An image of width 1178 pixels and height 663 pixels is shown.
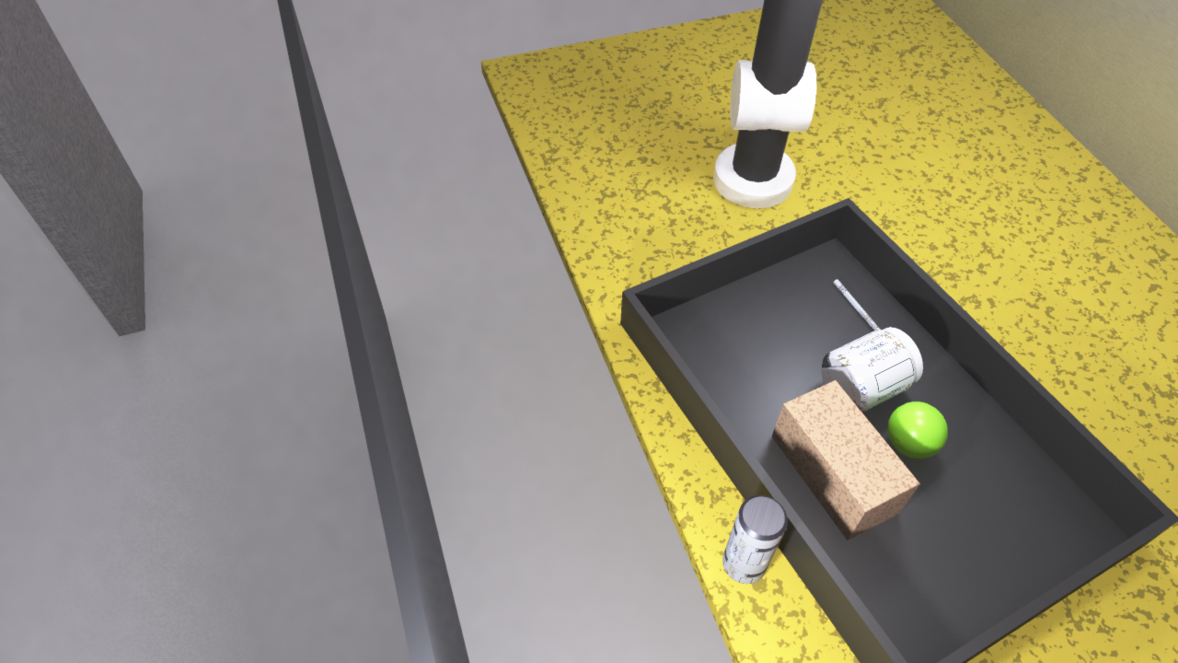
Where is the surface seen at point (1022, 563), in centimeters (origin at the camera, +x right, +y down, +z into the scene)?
(52.3, 27.9, 100.6)

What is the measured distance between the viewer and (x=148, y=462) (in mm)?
1845

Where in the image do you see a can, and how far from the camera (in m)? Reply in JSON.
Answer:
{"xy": [754, 539], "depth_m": 0.889}

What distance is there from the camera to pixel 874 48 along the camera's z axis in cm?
164.6

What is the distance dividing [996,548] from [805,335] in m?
0.370

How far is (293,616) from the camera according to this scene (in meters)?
1.644

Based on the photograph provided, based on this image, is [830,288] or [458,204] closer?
[830,288]

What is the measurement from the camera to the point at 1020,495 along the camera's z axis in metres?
1.060

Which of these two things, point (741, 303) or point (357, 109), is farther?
point (357, 109)

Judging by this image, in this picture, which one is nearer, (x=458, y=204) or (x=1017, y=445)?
(x=1017, y=445)

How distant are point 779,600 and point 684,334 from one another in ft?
1.300

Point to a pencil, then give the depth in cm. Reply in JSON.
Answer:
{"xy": [856, 305], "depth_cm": 123.6}

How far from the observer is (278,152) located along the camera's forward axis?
2.468m

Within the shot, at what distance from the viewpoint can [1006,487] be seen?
1.067 m

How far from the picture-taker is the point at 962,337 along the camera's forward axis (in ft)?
3.796

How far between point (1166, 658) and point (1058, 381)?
1.233 feet

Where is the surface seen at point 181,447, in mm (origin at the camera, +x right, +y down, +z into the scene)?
(-911, 260, 1868)

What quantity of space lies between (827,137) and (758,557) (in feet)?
2.786

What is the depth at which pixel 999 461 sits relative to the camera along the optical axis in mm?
1089
